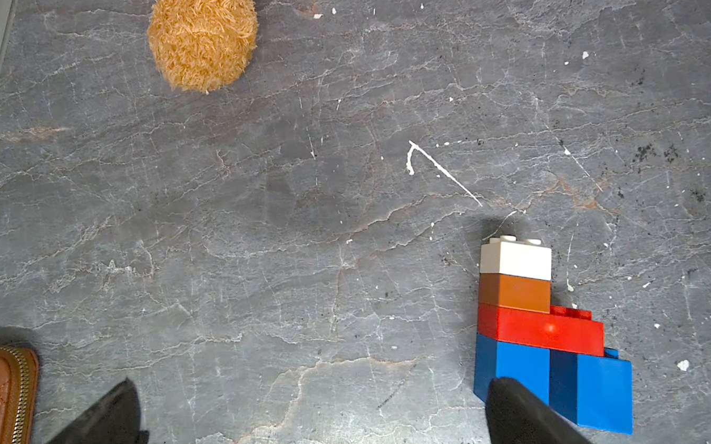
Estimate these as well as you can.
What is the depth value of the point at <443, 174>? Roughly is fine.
about 275 millimetres

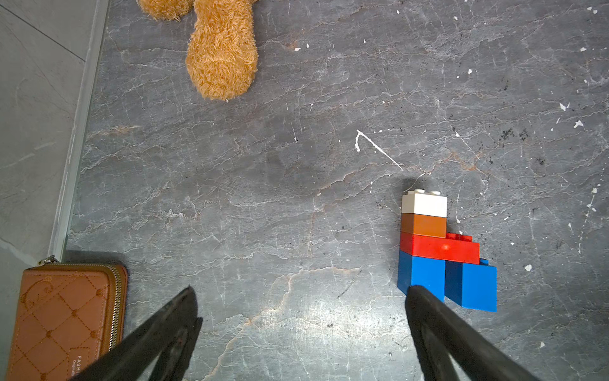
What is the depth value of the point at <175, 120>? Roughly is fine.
about 270 millimetres

